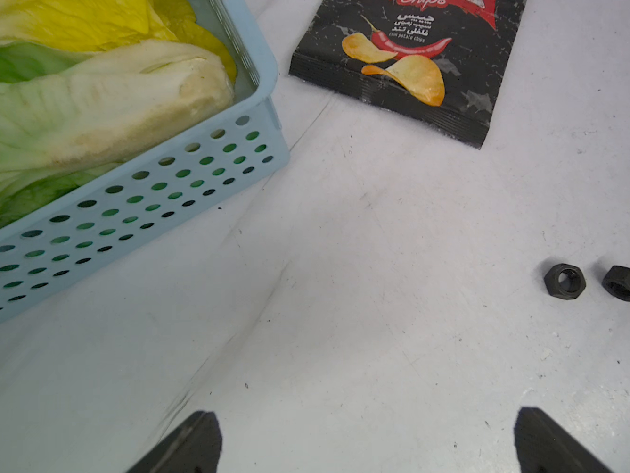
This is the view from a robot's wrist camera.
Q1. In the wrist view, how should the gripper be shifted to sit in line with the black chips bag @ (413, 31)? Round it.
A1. 5 cm to the right and 11 cm up

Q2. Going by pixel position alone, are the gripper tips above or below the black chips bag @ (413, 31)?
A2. below

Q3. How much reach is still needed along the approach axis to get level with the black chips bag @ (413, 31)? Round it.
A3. roughly 23 cm

